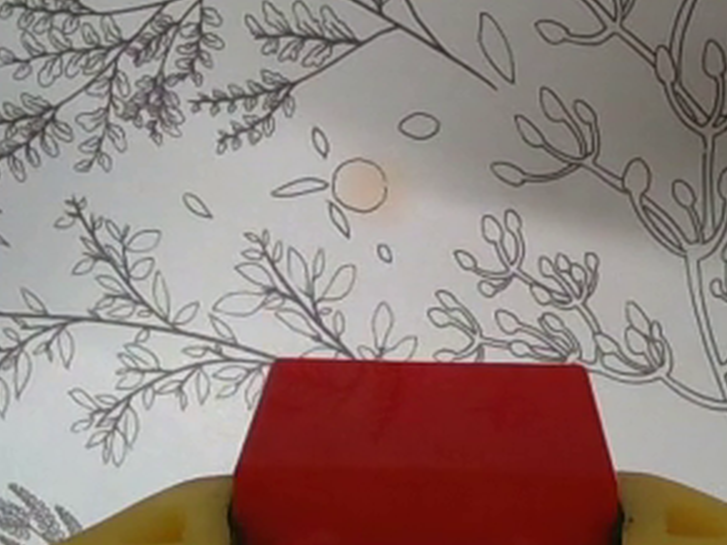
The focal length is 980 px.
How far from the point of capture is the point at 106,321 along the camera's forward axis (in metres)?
0.173

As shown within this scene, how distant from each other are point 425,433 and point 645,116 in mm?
81

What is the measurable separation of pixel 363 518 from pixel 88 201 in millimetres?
103

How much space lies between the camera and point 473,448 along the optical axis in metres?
0.084

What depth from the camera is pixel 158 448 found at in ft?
0.585

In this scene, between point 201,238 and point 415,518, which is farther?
point 201,238

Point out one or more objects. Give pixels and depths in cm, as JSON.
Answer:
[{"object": "red brick", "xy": [423, 526], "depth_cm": 8.2}]

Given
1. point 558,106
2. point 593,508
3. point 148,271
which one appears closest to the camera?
point 593,508

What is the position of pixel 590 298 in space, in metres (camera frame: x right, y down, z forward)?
(0.036, 0.004, 0.156)

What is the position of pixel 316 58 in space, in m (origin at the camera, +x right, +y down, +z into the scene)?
(-0.008, -0.034, 0.154)

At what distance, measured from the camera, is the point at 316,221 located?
0.161m

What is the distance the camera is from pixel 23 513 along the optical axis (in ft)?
0.615

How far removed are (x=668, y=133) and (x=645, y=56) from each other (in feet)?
0.041

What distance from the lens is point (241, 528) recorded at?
8.3cm

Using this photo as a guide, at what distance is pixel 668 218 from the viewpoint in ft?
0.494

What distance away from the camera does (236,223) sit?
164mm

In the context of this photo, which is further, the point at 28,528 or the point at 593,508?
the point at 28,528

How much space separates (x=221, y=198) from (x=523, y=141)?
51 mm
